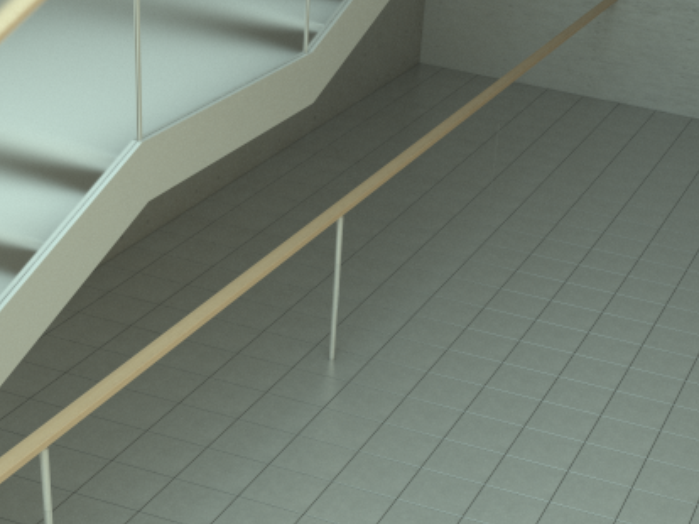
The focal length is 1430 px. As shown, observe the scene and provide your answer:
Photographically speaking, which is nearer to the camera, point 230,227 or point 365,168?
point 230,227

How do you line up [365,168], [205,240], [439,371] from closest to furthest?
[439,371]
[205,240]
[365,168]

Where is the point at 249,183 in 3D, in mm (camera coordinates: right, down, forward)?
(-676, -502, 10207)

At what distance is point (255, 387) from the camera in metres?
7.45

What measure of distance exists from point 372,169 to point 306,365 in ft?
10.5

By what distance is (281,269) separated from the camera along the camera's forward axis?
889 cm

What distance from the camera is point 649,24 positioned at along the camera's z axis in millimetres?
12448

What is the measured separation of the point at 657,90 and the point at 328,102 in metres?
2.97

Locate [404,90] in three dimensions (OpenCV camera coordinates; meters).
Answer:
(0.48, -1.39, 12.56)

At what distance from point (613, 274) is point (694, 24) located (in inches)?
152

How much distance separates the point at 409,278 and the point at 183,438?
2.42m

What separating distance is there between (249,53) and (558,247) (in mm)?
3663

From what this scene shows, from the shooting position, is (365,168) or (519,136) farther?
(519,136)

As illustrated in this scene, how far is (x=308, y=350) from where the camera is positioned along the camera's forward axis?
7.89 metres

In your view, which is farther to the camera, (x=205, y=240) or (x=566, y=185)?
(x=566, y=185)

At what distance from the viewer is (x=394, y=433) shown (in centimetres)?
710

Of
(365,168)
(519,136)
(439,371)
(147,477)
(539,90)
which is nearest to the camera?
(147,477)

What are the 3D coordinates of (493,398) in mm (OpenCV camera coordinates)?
(757, 709, 7531)

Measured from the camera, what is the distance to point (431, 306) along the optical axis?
8544mm

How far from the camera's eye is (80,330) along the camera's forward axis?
26.0 ft

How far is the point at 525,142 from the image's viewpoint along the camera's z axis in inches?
454

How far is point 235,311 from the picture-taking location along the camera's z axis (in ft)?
27.2

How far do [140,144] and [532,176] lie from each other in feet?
18.2
